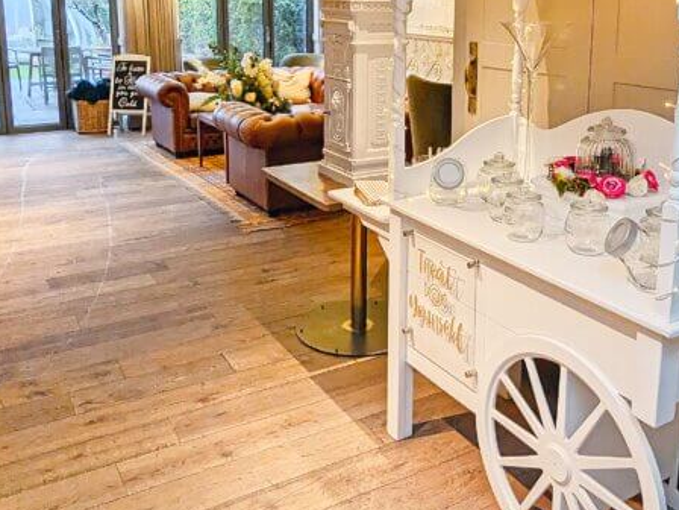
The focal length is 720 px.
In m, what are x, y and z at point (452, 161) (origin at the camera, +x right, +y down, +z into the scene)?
(0.40, -0.33, 2.48)

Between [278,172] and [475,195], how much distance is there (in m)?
1.82

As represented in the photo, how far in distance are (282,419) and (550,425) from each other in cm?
123

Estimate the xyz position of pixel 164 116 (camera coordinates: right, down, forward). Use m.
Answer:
(-1.77, -1.46, 7.44)

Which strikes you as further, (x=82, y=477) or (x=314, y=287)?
(x=314, y=287)

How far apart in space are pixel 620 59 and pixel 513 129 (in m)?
0.47

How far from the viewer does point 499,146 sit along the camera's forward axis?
263cm

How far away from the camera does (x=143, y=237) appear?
199 inches

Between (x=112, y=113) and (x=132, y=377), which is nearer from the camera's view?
(x=132, y=377)

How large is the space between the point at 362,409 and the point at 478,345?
896mm

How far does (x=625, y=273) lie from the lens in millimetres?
1843

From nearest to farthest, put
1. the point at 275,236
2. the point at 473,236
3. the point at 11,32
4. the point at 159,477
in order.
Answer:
the point at 473,236 → the point at 159,477 → the point at 275,236 → the point at 11,32

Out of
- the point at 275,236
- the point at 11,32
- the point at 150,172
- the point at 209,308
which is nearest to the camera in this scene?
the point at 209,308

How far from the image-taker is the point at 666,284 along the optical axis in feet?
5.24

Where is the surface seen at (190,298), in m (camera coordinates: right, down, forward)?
(-0.79, 0.20, 4.09)

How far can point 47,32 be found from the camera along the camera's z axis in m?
8.60

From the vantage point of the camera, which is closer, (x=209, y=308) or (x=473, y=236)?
(x=473, y=236)

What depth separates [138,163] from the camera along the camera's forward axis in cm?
716

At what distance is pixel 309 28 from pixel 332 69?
6970mm

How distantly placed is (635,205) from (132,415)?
6.82 ft

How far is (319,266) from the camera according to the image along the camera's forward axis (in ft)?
14.7

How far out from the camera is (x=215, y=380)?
328 centimetres

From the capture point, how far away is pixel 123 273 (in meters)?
4.44
